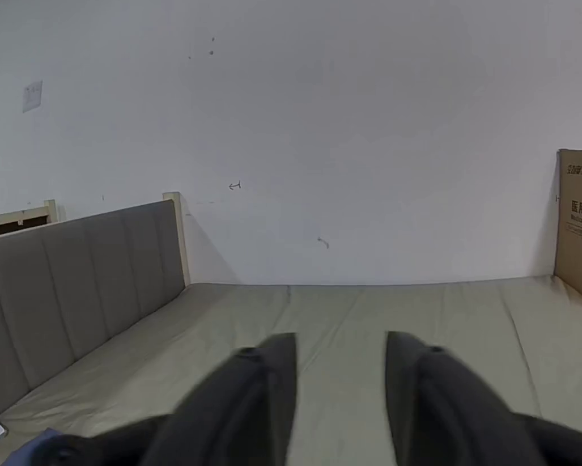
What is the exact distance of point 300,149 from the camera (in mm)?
1124

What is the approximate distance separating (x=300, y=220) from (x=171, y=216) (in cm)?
49.8

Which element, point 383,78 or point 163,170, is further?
point 163,170

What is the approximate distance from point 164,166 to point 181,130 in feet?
0.539

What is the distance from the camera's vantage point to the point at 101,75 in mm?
1279

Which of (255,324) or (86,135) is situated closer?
(255,324)

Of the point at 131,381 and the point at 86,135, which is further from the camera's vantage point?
the point at 86,135

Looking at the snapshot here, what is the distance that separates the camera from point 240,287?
1.237 meters

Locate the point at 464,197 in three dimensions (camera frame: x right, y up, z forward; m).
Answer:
(0.606, 0.120, 1.015)

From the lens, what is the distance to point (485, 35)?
864 mm

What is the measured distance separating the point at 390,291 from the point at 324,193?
1.366ft

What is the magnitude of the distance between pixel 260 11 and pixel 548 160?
123.9 cm

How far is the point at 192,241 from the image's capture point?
4.289ft

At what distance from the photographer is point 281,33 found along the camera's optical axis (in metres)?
1.049

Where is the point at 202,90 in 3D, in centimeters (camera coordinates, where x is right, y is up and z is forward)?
(-36.6, 54.9, 117.1)

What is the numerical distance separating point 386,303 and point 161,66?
1282 millimetres

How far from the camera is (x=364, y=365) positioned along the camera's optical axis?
2.196 feet

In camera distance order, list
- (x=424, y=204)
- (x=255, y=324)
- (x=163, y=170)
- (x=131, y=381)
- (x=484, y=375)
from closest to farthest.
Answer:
(x=484, y=375)
(x=131, y=381)
(x=255, y=324)
(x=424, y=204)
(x=163, y=170)

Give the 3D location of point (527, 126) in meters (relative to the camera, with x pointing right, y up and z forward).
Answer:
(0.840, 0.374, 0.899)

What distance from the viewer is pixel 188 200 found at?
1275mm

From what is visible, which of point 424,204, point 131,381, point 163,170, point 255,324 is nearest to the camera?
point 131,381

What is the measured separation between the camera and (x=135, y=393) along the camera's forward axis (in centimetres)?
60.2

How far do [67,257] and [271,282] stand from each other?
74.6 centimetres
